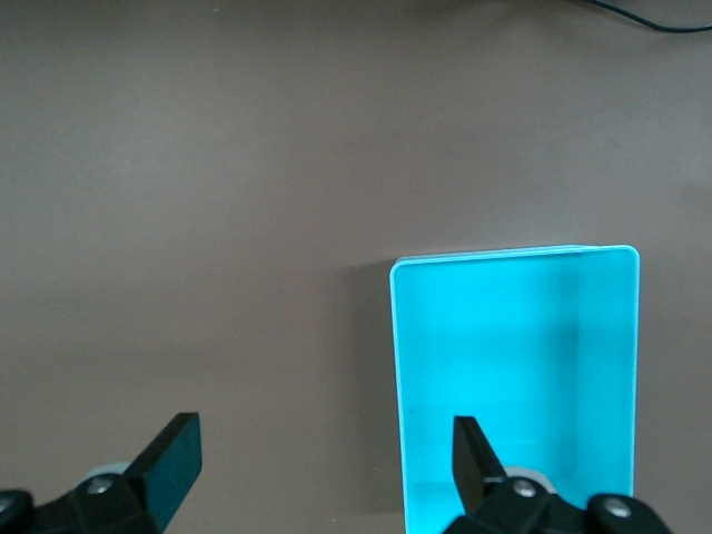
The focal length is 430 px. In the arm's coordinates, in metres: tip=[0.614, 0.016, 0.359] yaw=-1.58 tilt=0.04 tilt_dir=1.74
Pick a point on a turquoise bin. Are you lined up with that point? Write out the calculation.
Turquoise bin: pixel (517, 339)
Going straight down, the gripper lands at: (359, 281)
Gap right in the picture ≈ 0.194 m
Gap up in the picture ≈ -0.073 m
Picture right, in the arm's axes = (cos(yaw), sin(yaw)) = (cos(-1.58), sin(-1.58)) = (-0.009, -1.000)
Picture up, in the arm's axes = (-sin(yaw), cos(yaw)) = (1.000, -0.009)
Move = gap right × picture right + gap up × picture up = 0.194 × (-0.009, -1.000) + (-0.073) × (1.000, -0.009) = (-0.075, -0.193) m
Target = tip + move = (0.614, 0.016) + (-0.075, -0.193) = (0.539, -0.177) m
Distance to move = √((-0.075)² + (-0.193)²) = 0.207 m
Lined up (within 0.02 m)? 0.207 ≥ 0.02, so no
